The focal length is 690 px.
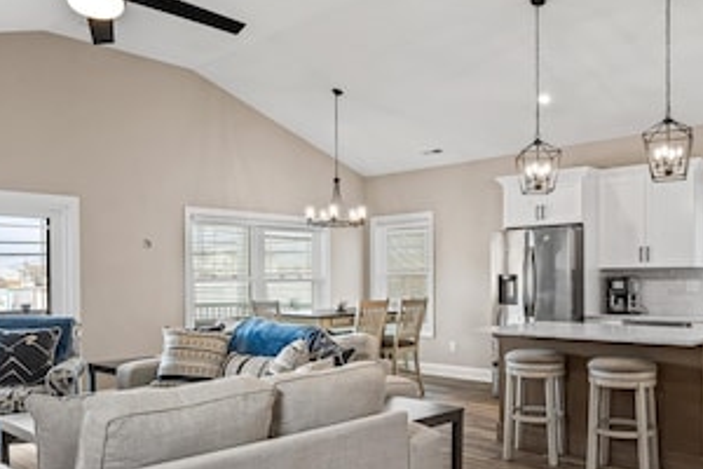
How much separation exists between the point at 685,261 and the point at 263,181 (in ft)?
15.3

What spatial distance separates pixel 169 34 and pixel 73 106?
113 centimetres

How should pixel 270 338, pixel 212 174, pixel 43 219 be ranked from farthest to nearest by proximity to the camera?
pixel 212 174
pixel 43 219
pixel 270 338

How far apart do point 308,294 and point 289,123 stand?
7.16 ft

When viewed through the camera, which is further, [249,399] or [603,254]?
[603,254]

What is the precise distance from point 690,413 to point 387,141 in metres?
5.03

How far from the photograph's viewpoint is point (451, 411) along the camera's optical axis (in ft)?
10.7

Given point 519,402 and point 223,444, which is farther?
point 519,402

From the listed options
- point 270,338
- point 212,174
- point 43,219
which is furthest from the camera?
point 212,174

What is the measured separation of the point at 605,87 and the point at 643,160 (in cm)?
94

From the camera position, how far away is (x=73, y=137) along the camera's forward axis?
662cm

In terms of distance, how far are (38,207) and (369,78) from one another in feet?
10.8

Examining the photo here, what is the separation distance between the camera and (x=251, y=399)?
2.20 meters

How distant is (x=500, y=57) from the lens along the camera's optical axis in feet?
19.9

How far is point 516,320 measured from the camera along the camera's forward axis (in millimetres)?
7120

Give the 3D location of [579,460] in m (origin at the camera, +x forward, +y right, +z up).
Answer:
(4.43, 1.53, -1.52)

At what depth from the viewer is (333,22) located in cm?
599

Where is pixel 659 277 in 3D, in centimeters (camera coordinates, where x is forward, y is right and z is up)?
(647, 298, -43)

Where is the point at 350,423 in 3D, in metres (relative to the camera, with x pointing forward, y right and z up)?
(2.43, 0.00, -0.68)

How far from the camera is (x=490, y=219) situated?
8.04 m

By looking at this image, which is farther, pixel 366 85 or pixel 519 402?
pixel 366 85

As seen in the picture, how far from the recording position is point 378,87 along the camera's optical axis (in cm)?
708

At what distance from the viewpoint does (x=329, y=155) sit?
900cm
